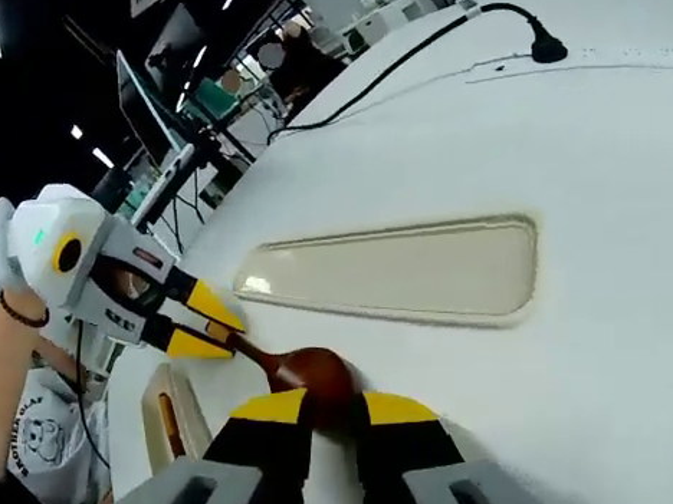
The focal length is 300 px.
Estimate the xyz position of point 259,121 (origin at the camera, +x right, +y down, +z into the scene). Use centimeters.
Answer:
(-50.6, -86.3, 182.5)

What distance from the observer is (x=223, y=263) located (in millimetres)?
333

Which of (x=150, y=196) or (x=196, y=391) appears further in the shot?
(x=150, y=196)

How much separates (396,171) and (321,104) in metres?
0.405

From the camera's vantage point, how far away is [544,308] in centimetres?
9.4

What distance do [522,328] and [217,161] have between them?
722 millimetres

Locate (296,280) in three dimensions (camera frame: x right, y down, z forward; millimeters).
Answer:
(-28, 20, 213)

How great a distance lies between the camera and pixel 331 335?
15.9 cm

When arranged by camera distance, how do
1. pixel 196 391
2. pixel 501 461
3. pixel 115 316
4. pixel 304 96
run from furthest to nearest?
pixel 304 96 → pixel 196 391 → pixel 115 316 → pixel 501 461

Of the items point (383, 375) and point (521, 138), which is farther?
point (521, 138)

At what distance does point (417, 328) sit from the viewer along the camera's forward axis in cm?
12.8

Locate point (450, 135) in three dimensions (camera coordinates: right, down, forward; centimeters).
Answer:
(8.5, -8.7, 20.4)

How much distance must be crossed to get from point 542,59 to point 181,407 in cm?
40.4

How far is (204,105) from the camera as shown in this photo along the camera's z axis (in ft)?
4.730

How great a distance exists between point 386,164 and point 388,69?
15.3 centimetres

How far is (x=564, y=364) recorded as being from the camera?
77 millimetres

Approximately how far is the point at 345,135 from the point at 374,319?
0.258 meters

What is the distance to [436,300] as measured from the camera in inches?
5.14

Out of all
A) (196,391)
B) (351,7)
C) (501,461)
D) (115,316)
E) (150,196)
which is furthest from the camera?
(351,7)

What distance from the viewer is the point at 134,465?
196mm

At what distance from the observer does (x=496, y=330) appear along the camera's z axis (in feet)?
0.338

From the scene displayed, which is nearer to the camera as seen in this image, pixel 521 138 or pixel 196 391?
pixel 521 138

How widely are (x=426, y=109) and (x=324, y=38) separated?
11.612 feet
